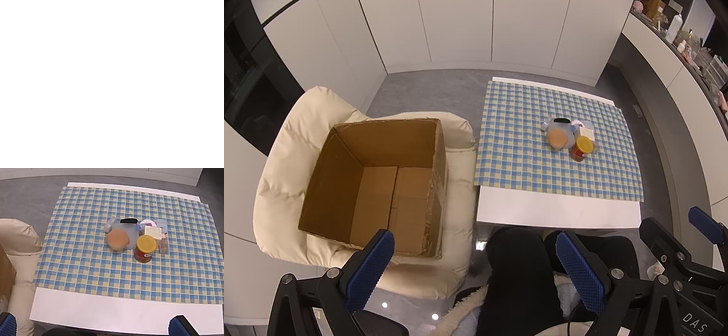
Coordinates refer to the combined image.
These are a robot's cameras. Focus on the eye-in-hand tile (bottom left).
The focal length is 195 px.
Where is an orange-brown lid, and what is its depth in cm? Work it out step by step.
Pixel: (117, 239)
Edges: (111, 230), (123, 249)
Span in the image = √((123 - 111)² + (249 - 230)²) = 22 px
Physical span ≈ 6.4 cm
Depth = focal length × physical span / span in the image = 195 × 6.4 / 22 = 56.7 cm
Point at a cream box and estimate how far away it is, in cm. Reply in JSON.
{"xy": [153, 232], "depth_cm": 53.5}
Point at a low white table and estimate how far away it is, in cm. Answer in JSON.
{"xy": [122, 318], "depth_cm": 47.4}
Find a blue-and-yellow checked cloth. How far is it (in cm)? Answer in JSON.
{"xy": [131, 264], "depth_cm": 54.5}
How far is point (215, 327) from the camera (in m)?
0.44
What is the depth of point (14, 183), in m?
1.46
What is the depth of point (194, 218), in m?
0.62
